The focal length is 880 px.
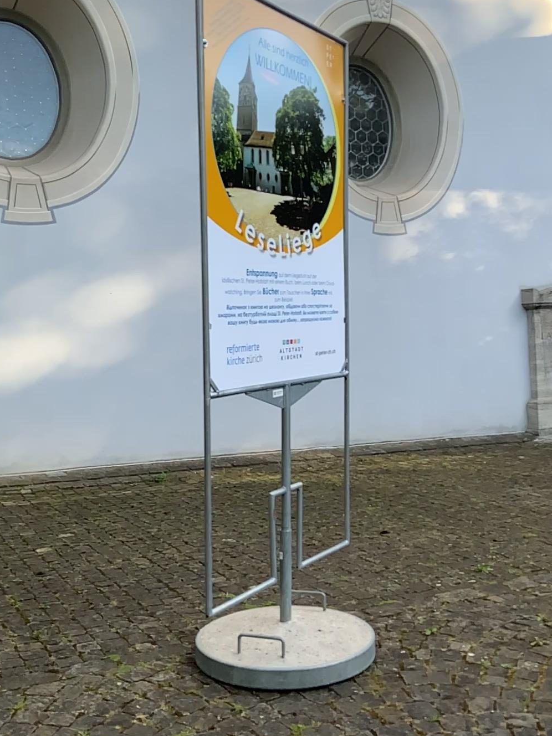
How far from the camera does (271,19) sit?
2903 mm

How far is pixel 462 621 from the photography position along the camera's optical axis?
3.46 meters

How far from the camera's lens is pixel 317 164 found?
10.8 feet

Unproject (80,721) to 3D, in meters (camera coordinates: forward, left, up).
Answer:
(2.67, 0.58, -1.04)

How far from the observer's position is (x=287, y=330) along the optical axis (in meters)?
3.18

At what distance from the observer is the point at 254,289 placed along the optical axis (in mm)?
2996

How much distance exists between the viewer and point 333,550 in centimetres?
449

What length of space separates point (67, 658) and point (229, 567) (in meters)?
1.45

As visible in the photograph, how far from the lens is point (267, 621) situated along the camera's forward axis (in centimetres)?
322

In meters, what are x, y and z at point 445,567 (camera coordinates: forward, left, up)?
(4.21, -0.81, -0.95)

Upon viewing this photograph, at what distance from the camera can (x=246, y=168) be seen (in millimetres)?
2945

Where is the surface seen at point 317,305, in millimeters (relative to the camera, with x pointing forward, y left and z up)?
(3339, -156, 237)

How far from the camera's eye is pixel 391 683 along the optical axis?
291 centimetres
